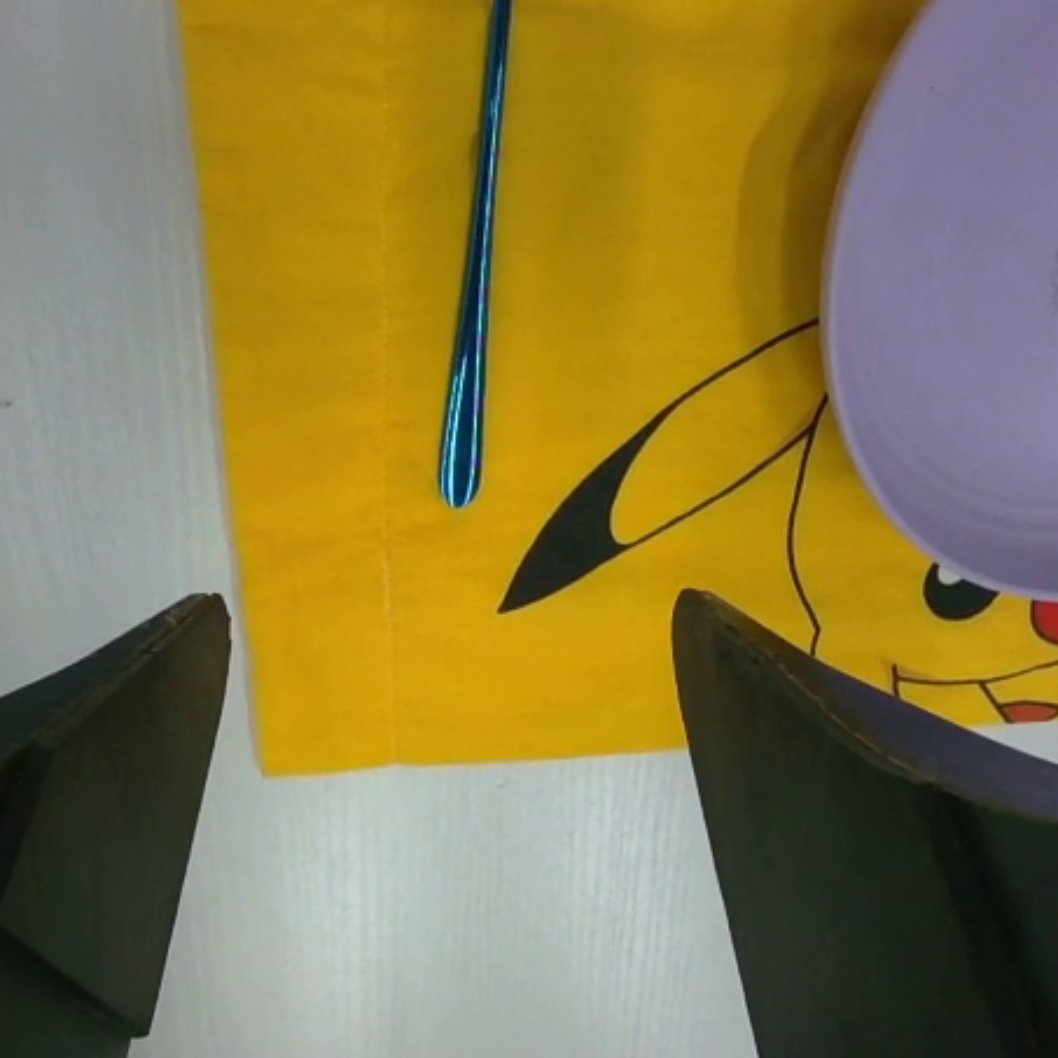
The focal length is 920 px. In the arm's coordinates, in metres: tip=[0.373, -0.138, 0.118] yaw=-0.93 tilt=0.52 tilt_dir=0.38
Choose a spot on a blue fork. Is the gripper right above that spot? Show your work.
Blue fork: pixel (463, 437)
Where the gripper would land: (395, 438)
Offset right in the picture ≈ 0.018 m
Offset up in the picture ≈ -0.001 m
Picture right, in the arm's axes = (cos(yaw), sin(yaw)) = (cos(-0.93), sin(-0.93)) = (0.598, -0.802)
Picture up, in the arm's axes = (-sin(yaw), cos(yaw)) = (0.802, 0.598)
Move = offset right × picture right + offset up × picture up = 0.018 × (0.598, -0.802) + (-0.001) × (0.802, 0.598) = (0.010, -0.015) m
Goal = tip + move = (0.373, -0.138) + (0.010, -0.015) = (0.383, -0.153) m
Distance to move = √(0.010² + (-0.015)²) = 0.018 m
Lined up (within 0.02 m)? 0.018 < 0.02, so yes
